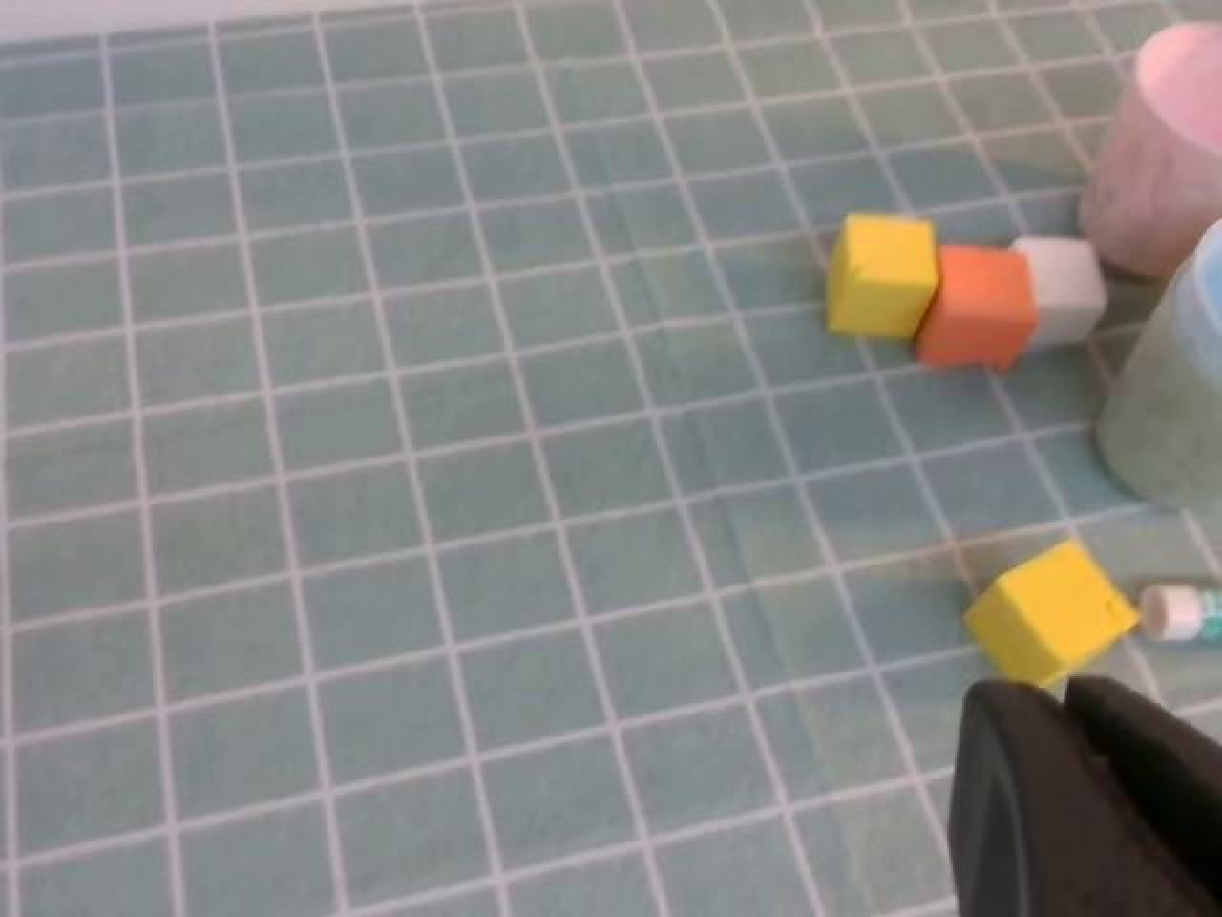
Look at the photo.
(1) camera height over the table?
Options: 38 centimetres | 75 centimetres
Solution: 38 centimetres
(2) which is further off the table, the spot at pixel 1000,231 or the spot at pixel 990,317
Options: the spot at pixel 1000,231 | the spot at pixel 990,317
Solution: the spot at pixel 990,317
